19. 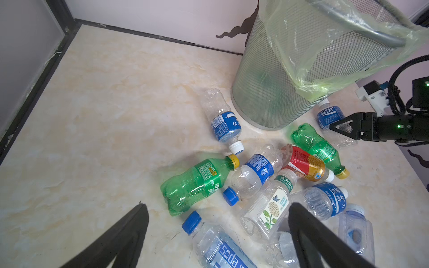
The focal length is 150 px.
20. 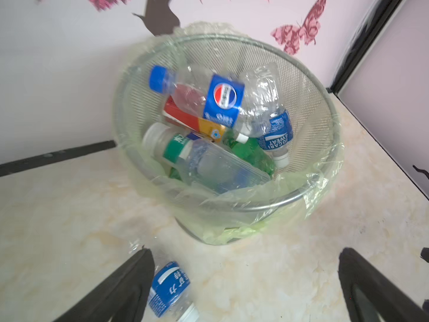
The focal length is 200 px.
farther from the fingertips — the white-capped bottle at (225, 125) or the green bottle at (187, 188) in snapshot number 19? the white-capped bottle
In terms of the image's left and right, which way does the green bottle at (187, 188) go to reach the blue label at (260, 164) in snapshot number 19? right
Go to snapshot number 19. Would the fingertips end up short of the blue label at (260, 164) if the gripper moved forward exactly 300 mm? no
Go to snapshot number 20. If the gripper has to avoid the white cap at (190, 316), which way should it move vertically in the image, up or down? up
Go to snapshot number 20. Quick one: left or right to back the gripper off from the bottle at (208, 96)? right
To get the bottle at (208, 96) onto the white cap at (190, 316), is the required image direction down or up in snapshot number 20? down
